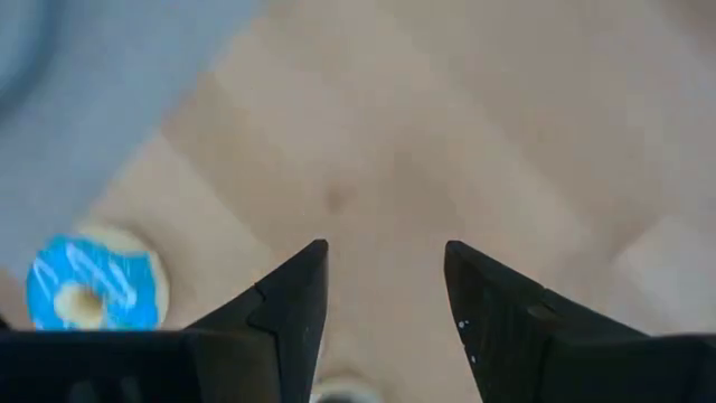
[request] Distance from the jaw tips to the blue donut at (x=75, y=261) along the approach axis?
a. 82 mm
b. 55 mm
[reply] a
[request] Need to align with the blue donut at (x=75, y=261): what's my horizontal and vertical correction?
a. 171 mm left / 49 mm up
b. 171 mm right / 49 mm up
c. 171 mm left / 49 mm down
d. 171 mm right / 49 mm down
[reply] c
